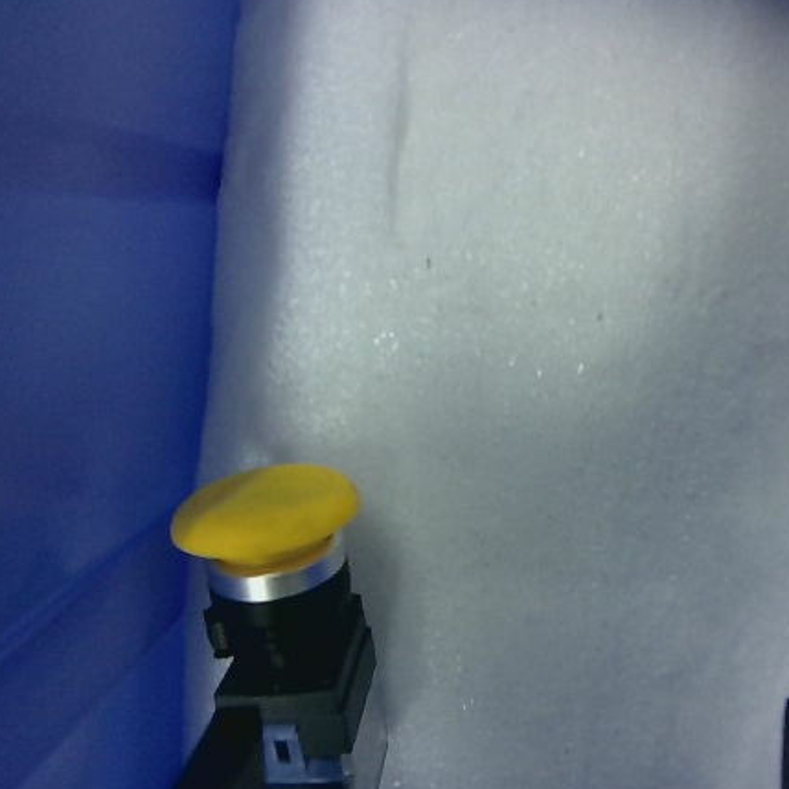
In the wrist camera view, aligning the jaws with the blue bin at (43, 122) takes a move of 7.4 cm left and 10.5 cm up.
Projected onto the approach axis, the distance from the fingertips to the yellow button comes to 1.7 cm.
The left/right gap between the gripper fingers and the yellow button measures 5.0 cm left.
